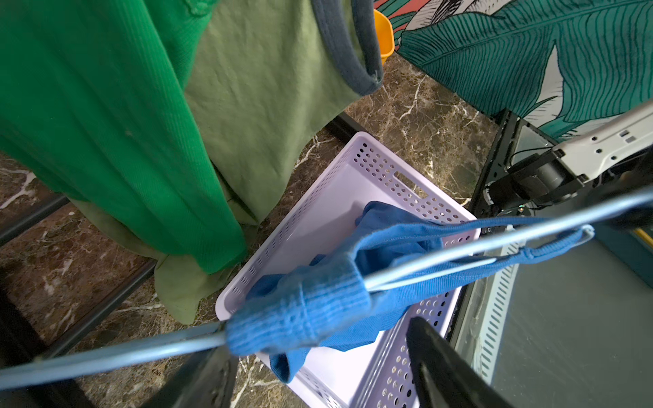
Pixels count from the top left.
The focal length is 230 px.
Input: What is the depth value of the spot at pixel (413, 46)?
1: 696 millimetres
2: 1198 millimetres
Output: 1
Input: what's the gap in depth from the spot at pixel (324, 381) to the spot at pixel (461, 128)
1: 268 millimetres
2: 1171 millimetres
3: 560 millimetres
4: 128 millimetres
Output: 1
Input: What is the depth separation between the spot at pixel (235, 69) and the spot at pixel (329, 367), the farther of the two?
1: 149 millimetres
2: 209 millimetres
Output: 1
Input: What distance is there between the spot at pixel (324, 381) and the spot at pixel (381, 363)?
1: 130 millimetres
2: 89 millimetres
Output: 2
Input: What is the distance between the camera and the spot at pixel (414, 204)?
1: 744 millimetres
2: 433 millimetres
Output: 2
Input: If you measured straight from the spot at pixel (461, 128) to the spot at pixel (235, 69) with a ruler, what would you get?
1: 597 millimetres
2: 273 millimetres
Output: 1
